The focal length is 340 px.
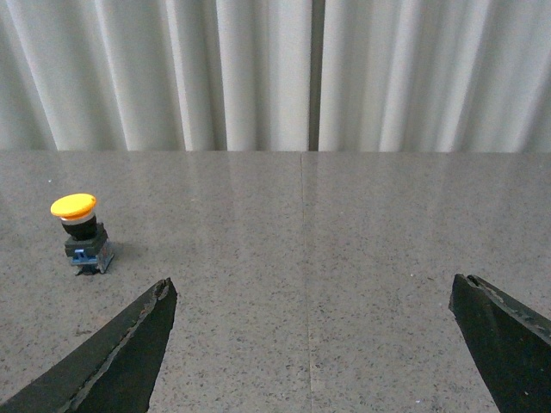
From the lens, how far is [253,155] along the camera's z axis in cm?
63.0

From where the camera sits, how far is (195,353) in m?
0.271

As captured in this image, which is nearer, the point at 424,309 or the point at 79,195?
the point at 424,309

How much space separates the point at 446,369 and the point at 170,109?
613 mm

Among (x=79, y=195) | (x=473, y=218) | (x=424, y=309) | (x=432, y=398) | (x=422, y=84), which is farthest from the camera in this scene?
(x=422, y=84)

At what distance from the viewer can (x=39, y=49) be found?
56.5 cm

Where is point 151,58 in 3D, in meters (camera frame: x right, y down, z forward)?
(-0.222, -0.270, 0.606)

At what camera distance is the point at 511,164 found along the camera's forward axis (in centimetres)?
59.8

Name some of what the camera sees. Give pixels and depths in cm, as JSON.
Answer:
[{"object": "grey table", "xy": [362, 249], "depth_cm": 38.6}]

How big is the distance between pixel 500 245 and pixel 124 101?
24.57 inches

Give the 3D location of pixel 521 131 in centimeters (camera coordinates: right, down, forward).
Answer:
(45.9, -14.9, 63.5)

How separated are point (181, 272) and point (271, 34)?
43.5 centimetres

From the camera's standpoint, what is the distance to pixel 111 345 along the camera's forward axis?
0.070 meters

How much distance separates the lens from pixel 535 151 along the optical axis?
0.662 meters

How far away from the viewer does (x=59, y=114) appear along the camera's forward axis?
0.623 m

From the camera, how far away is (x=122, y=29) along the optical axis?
0.562 m

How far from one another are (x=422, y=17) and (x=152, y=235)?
53.1 cm

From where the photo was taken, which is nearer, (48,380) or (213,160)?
(48,380)
